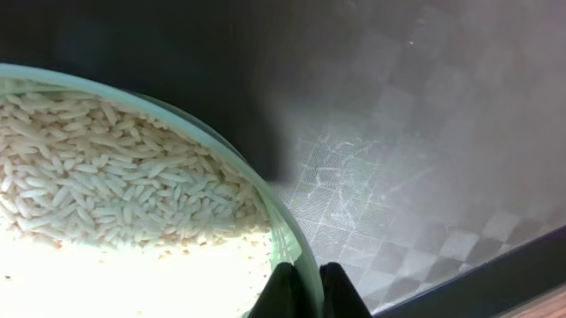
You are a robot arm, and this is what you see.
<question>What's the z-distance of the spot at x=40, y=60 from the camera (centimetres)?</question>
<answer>around 9 cm</answer>
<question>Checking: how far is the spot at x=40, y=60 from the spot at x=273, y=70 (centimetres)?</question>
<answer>around 6 cm</answer>
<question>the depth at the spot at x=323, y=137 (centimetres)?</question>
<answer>around 11 cm</answer>
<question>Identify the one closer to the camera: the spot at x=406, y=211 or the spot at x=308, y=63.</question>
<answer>the spot at x=308, y=63</answer>
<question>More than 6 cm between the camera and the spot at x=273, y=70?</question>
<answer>yes</answer>
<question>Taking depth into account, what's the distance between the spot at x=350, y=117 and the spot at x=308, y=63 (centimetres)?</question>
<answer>around 2 cm</answer>
